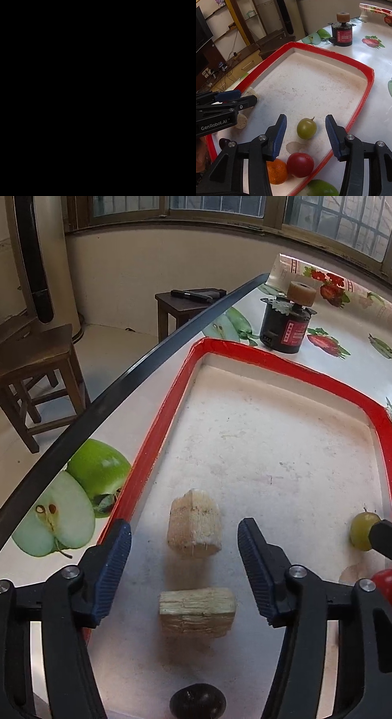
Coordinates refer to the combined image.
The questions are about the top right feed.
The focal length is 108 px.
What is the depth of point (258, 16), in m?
1.380
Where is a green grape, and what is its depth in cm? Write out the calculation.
Pixel: (306, 128)
Endpoints: (296, 130), (317, 127)
Span in the image = sqrt((317 - 296)^2 + (130 - 127)^2) = 21 px
Physical span ≈ 2.7 cm
Distance from the camera = focal length * physical span / span in the image = 108 * 2.7 / 21 = 13.9 cm
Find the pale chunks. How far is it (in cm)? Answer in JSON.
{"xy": [251, 92], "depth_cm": 17.5}
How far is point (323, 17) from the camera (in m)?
1.409
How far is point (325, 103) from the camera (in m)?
0.163
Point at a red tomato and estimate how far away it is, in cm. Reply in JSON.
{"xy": [300, 165], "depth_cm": 9.5}
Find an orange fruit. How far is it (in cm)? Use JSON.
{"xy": [277, 171], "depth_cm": 9.0}
